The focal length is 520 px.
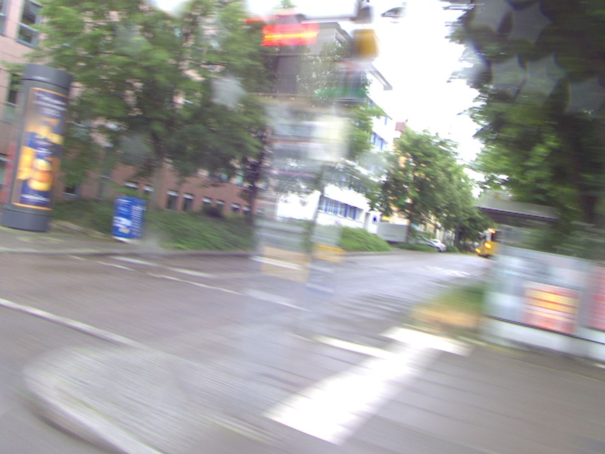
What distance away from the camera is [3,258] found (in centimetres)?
983

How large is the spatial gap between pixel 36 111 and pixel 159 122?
3892mm

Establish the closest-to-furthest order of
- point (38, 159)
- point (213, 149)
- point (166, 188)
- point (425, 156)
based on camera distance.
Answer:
point (38, 159)
point (213, 149)
point (166, 188)
point (425, 156)

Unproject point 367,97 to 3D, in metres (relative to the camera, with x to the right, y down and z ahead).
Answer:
(0.44, -0.85, 3.54)

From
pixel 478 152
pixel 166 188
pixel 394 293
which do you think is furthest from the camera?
pixel 478 152

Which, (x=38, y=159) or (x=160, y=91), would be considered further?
(x=160, y=91)

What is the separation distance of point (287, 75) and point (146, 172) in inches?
657

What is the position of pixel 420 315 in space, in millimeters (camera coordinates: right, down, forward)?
(1960, 1422, 8741)

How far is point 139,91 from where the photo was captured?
18.1 metres

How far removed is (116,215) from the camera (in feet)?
55.6

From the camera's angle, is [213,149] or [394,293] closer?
[394,293]

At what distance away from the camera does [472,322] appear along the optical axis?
8297 millimetres

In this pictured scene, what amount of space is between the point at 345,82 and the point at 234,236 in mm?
16743

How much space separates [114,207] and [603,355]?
1589 cm

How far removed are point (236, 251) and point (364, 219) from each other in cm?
4527

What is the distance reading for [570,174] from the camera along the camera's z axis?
2074 cm

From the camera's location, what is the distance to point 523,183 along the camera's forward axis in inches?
1334

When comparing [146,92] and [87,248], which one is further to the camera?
[146,92]

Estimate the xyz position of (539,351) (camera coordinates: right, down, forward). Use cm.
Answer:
(347, 176, 778)

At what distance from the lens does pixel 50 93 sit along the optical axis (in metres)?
15.1

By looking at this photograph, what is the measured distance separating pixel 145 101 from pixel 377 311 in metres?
13.1

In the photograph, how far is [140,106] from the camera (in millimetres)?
17994

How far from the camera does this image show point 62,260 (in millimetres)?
10730
